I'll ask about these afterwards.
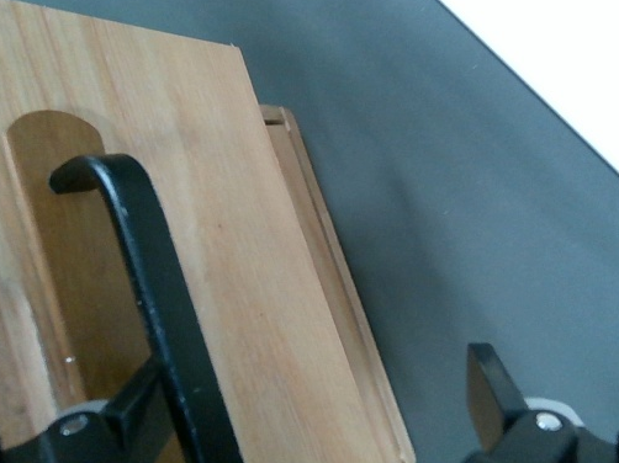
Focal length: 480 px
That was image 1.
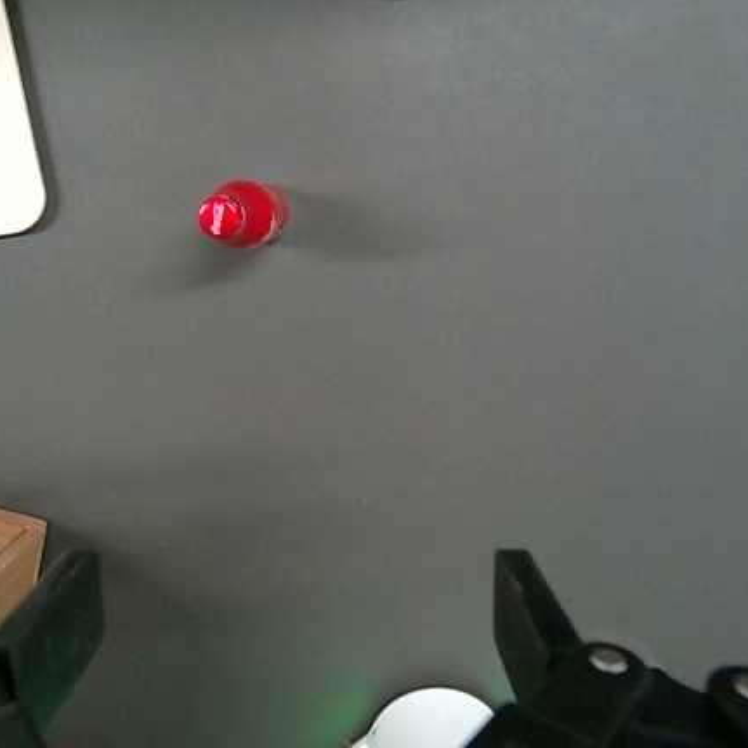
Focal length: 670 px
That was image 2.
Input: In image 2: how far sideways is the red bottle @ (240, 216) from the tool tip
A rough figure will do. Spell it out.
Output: Left by fifty-two millimetres
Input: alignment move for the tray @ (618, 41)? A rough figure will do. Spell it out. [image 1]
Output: Right by one hundred seventy-two millimetres, up by one hundred twenty-six millimetres
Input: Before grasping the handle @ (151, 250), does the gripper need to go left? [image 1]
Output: Yes
